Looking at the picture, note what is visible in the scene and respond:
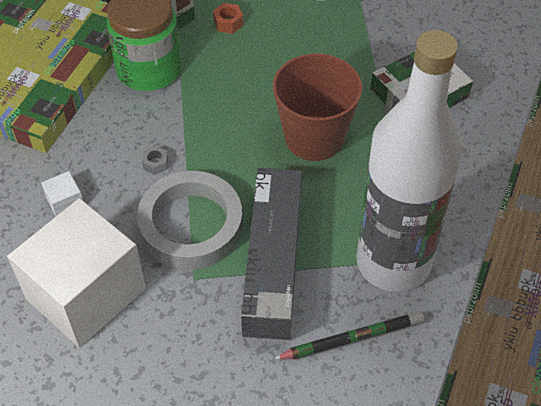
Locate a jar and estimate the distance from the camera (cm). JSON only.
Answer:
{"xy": [144, 42], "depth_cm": 100.1}

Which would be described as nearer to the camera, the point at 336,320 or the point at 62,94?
the point at 336,320

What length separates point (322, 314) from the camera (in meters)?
0.90

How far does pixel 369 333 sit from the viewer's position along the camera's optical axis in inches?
34.68

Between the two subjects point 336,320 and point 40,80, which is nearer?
point 336,320

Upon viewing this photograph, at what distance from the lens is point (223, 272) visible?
929 millimetres

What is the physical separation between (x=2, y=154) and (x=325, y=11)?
0.42 meters

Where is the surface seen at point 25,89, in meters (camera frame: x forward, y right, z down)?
(1.032, -0.270, -0.126)

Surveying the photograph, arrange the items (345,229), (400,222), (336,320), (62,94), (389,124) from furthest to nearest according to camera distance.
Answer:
1. (62,94)
2. (345,229)
3. (336,320)
4. (400,222)
5. (389,124)

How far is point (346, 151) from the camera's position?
101.7 cm

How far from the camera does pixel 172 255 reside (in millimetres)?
914

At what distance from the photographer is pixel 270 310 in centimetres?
85.8

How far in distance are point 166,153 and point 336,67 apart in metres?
0.20

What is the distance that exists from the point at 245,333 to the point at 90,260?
16.1 centimetres

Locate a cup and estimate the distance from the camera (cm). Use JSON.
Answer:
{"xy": [316, 97], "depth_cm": 102.3}

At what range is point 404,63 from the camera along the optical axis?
3.455ft

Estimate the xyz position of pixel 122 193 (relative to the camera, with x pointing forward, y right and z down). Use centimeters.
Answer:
(98.7, -15.6, -1.0)

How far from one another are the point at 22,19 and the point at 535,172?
133.7 cm

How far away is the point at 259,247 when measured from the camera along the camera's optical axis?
2.945 feet
